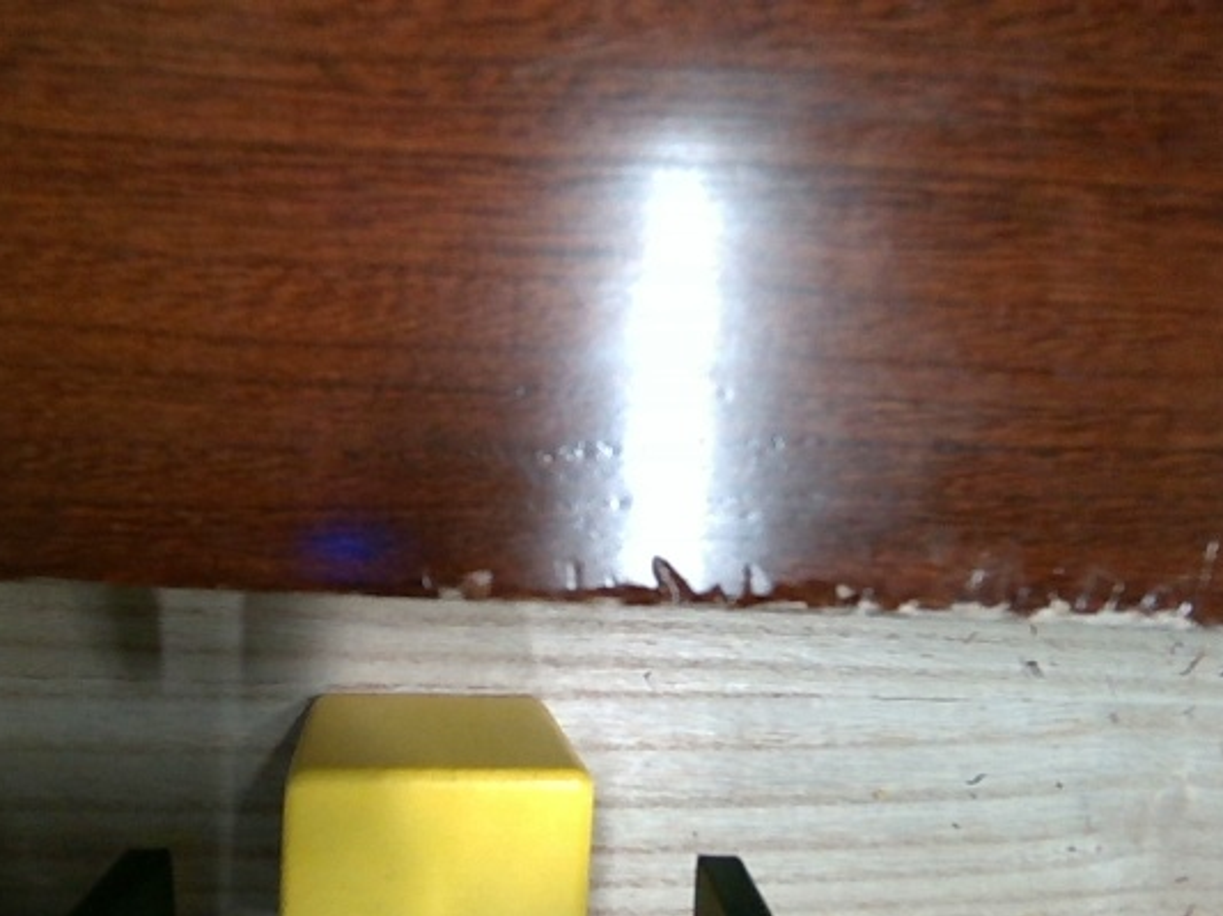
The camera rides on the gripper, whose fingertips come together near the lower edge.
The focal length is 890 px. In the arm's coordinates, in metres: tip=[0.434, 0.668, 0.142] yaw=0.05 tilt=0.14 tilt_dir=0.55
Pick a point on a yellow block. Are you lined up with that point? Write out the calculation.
Yellow block: pixel (437, 832)
Going straight down, the gripper lands at: (442, 877)
Offset right in the picture ≈ -0.002 m
Offset up in the picture ≈ 0.016 m
Picture right, in the arm's axes = (cos(yaw), sin(yaw)) = (cos(0.05), sin(0.05)) = (0.999, 0.050)
Picture up, in the arm's axes = (-sin(yaw), cos(yaw)) = (-0.050, 0.999)
Move = offset right × picture right + offset up × picture up = -0.002 × (0.999, 0.050) + 0.016 × (-0.050, 0.999) = (-0.003, 0.016) m
Goal = tip + move = (0.434, 0.668) + (-0.003, 0.016) = (0.431, 0.684) m
Length of the move = √((-0.003)² + 0.016²) = 0.016 m
Lined up (within 0.02 m)? 0.016 < 0.02, so yes
